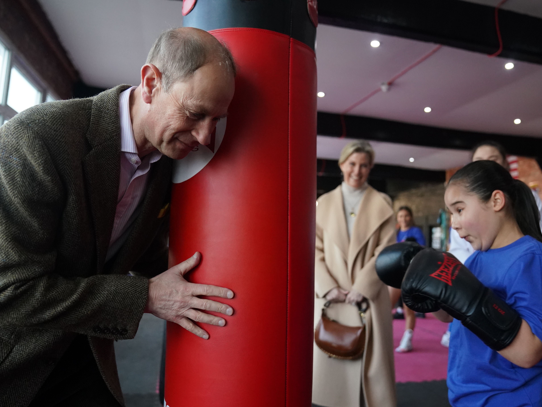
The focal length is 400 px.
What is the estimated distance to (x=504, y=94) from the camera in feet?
19.6

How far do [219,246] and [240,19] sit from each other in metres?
0.60

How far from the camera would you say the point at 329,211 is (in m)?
2.55

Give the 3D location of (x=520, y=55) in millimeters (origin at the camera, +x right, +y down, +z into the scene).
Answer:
(2492, -1476, 3938)

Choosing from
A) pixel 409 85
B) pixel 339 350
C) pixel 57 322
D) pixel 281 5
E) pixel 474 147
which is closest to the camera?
pixel 57 322

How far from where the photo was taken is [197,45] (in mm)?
926

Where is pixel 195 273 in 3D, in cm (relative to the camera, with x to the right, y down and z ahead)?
(-19, 18, 103)

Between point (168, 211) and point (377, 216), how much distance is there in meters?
1.49

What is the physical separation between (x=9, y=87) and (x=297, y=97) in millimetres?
4247

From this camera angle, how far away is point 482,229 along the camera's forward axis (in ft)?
4.38

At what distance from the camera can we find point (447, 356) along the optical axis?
4022 mm

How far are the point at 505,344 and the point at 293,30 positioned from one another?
105 centimetres

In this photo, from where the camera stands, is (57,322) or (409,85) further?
(409,85)

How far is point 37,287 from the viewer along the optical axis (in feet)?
2.88

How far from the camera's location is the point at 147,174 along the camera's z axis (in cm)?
116

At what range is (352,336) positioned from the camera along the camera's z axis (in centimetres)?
209

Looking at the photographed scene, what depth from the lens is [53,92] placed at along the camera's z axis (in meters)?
5.25

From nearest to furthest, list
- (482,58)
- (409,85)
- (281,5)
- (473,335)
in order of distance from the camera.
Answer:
(281,5) → (473,335) → (482,58) → (409,85)

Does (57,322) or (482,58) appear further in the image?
(482,58)

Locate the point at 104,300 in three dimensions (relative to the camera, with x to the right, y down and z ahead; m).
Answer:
(-0.38, 0.22, 0.94)

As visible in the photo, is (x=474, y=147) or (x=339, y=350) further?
(x=474, y=147)

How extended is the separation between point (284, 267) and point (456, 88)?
5764 millimetres

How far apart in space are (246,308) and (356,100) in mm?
5959
